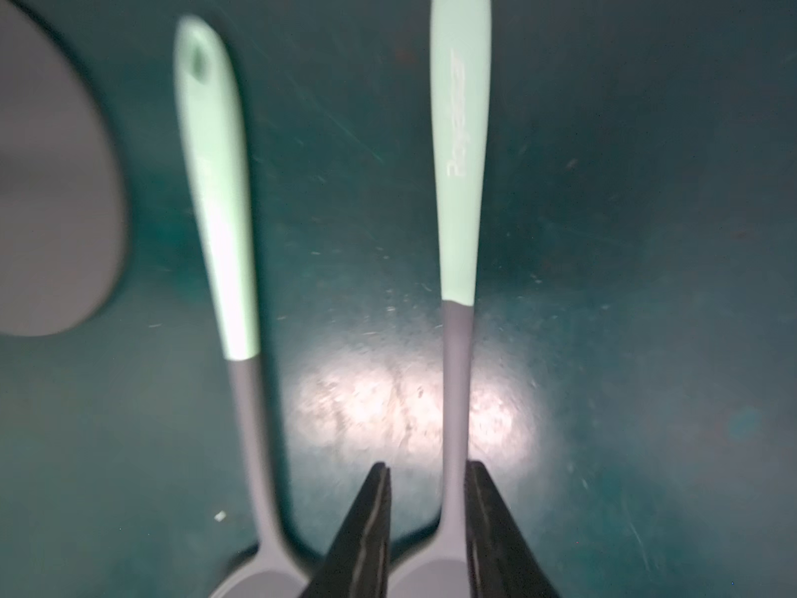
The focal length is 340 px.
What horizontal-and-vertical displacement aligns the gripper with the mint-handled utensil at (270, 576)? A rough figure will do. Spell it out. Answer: seventy-eight millimetres to the left; one hundred eight millimetres down
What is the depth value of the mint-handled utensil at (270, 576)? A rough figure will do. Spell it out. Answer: one hundred sixty-nine millimetres
